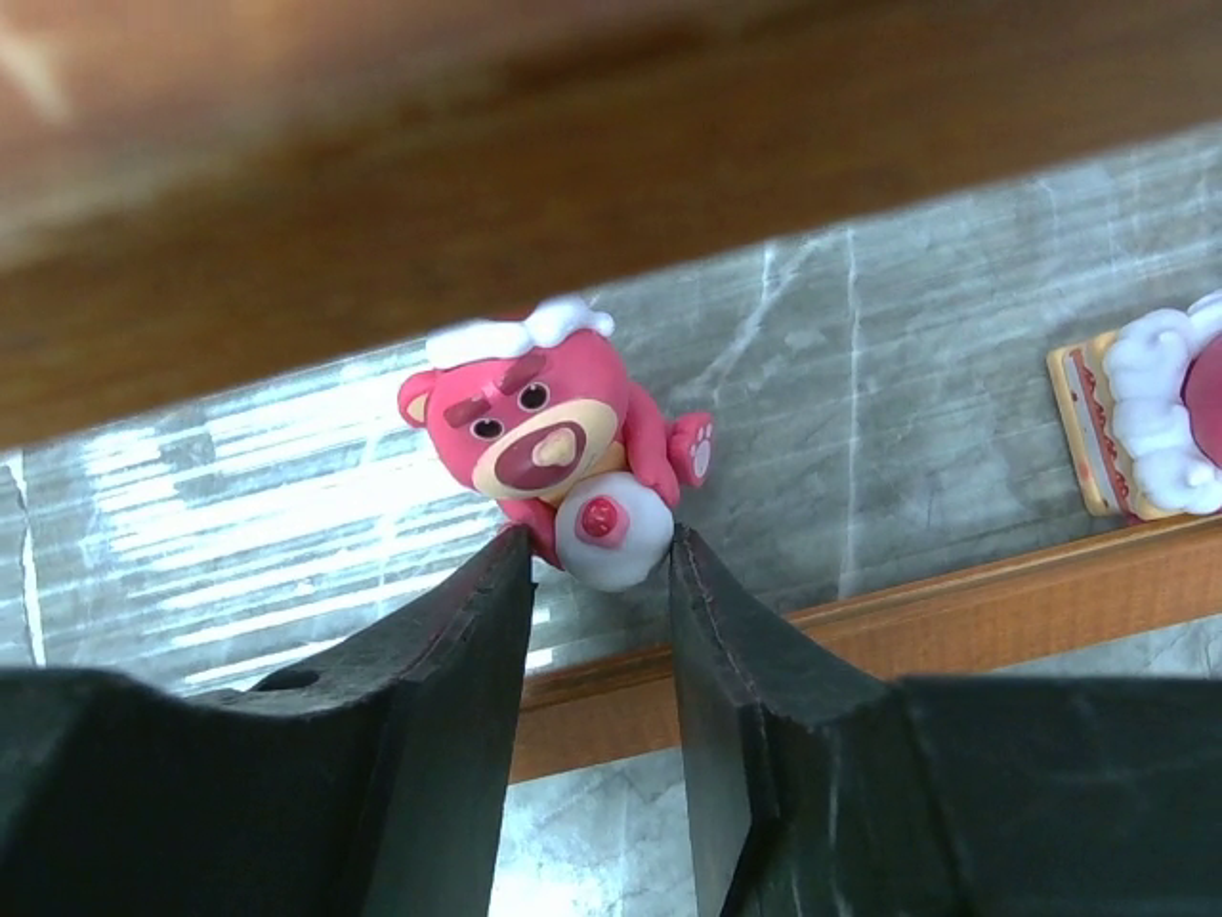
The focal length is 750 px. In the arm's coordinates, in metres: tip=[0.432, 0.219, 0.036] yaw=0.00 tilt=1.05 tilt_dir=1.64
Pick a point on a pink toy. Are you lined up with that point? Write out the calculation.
Pink toy: at (537, 419)
Going straight down, the gripper lands at: (599, 547)
Gap right in the image ≈ -0.006 m
Gap up in the image ≈ 0.020 m
Image right, in the arm's axes = (cos(yaw), sin(yaw)) = (cos(0.00), sin(0.00)) = (1.000, 0.000)
Image up, in the arm's axes = (-sin(yaw), cos(yaw)) = (0.000, 1.000)
Move = gap right * image right + gap up * image up = -0.006 * (1.000, 0.000) + 0.020 * (0.000, 1.000) = (-0.006, 0.020) m
New position = tip + move = (0.432, 0.219) + (-0.006, 0.020) = (0.426, 0.239) m
Length of the move = sqrt((-0.006)^2 + 0.020^2) = 0.021 m
Lined up (within 0.02 m)? 0.021 >= 0.02, so no
